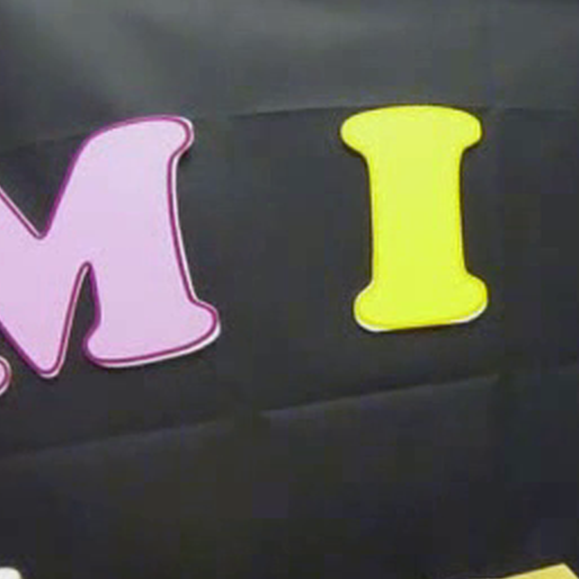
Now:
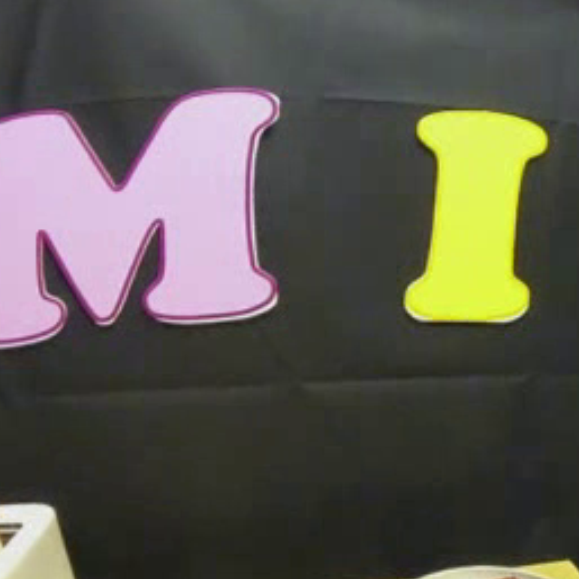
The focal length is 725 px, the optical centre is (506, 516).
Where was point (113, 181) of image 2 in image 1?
[36, 228]
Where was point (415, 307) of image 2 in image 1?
[367, 318]
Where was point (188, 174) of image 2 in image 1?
[109, 212]
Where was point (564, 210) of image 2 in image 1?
[510, 197]
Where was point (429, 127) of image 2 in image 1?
[353, 130]
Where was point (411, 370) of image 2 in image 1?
[372, 384]
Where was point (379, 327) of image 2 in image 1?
[332, 344]
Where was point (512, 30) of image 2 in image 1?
[427, 21]
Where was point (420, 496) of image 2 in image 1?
[401, 513]
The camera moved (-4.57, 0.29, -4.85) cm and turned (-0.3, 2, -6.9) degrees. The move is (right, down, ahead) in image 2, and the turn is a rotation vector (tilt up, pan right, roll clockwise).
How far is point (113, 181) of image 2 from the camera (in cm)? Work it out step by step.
In image 1: (36, 228)
Lens distortion: too large to triangulate
Depth by eye ≈ 62.4 cm
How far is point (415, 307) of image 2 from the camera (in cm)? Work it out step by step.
In image 1: (367, 318)
Lens distortion: too large to triangulate
Depth by eye ≈ 81.9 cm
